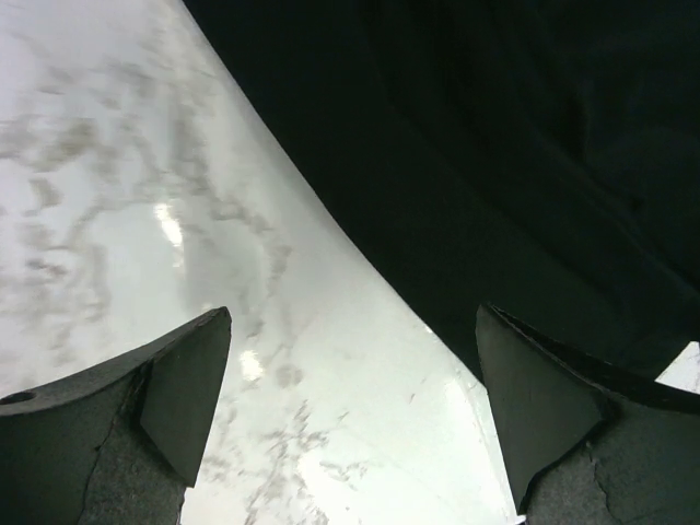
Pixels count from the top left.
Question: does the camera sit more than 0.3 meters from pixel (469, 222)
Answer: No.

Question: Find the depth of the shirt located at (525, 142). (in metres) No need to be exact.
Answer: Around 0.20 meters.

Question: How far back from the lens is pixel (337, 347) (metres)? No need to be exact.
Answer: Around 0.21 meters.

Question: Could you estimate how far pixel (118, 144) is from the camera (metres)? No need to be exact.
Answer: Around 0.17 meters.

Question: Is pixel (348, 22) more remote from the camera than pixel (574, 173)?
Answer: No.

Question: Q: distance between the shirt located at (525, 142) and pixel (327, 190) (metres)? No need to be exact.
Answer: Around 0.09 meters.

